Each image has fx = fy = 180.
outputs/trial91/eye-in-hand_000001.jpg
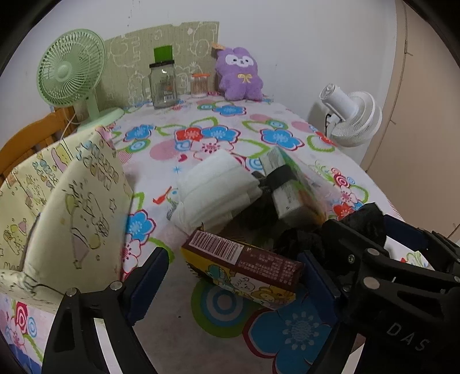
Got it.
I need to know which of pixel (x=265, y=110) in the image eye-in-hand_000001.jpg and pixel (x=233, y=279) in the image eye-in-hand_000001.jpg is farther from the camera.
pixel (x=265, y=110) in the image eye-in-hand_000001.jpg
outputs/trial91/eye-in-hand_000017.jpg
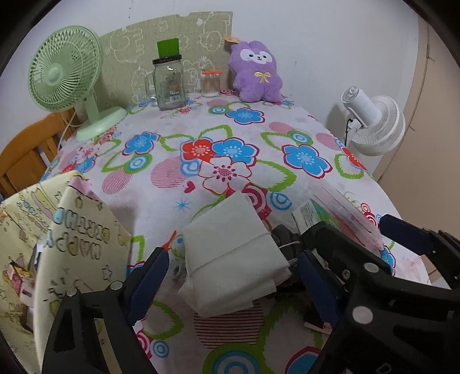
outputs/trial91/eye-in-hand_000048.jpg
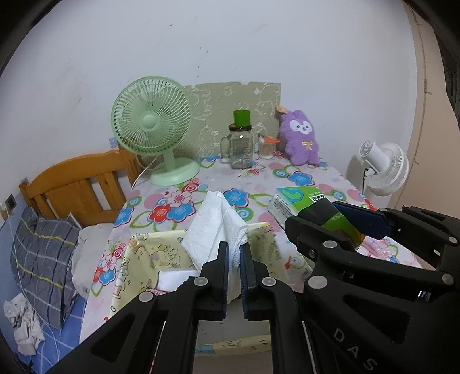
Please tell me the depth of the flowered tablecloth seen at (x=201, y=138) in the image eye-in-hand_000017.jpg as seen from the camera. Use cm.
about 28.3 centimetres
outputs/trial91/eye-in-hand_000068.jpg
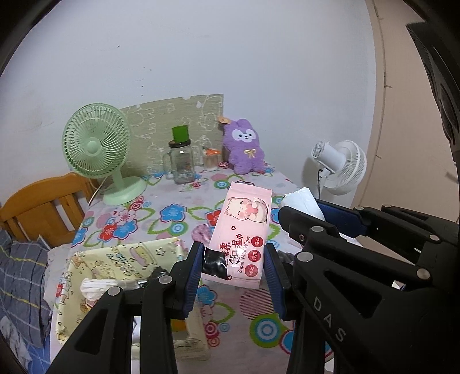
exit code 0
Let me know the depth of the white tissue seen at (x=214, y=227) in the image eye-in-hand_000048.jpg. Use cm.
about 14.3 centimetres
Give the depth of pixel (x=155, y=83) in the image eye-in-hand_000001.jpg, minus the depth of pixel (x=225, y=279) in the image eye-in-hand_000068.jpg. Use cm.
25.6 centimetres
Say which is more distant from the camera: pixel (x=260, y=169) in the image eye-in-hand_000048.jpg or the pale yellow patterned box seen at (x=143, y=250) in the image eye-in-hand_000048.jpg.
pixel (x=260, y=169) in the image eye-in-hand_000048.jpg
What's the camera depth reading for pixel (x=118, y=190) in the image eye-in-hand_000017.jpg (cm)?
about 20.9 centimetres
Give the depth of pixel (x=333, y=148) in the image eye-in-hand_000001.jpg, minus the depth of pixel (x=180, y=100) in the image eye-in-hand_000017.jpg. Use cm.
-7.6 centimetres
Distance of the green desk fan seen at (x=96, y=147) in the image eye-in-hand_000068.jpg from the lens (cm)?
about 33.5 centimetres
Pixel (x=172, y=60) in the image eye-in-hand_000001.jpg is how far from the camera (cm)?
about 34.5 centimetres
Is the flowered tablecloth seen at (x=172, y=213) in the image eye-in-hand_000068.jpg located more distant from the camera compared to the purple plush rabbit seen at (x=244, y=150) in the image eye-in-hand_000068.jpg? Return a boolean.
false
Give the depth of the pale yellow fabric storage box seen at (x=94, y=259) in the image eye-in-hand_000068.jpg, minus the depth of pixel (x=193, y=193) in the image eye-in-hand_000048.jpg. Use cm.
-26.5 centimetres
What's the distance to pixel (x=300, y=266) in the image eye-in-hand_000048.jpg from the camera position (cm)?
about 27.8 centimetres
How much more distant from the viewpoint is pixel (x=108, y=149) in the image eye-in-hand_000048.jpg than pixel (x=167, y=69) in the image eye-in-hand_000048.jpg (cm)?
about 11.7 centimetres
